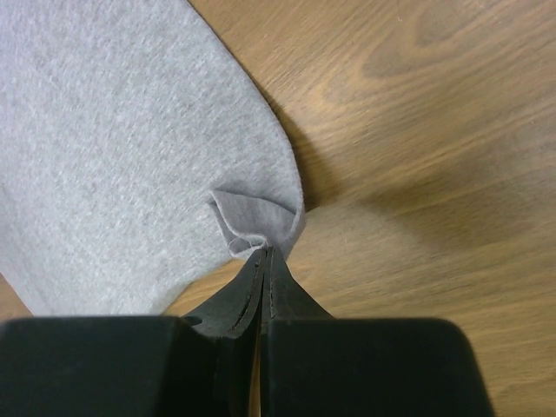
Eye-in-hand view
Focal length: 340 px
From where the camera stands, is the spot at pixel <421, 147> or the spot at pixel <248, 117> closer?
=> The spot at pixel <421, 147>
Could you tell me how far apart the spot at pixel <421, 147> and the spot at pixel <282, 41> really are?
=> 7.9 cm
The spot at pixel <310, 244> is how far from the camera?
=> 19.1 cm
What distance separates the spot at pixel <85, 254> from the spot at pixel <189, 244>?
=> 13.4 cm
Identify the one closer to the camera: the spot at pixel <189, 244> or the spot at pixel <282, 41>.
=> The spot at pixel <282, 41>
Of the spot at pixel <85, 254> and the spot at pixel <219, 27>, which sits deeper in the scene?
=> The spot at pixel <85, 254>
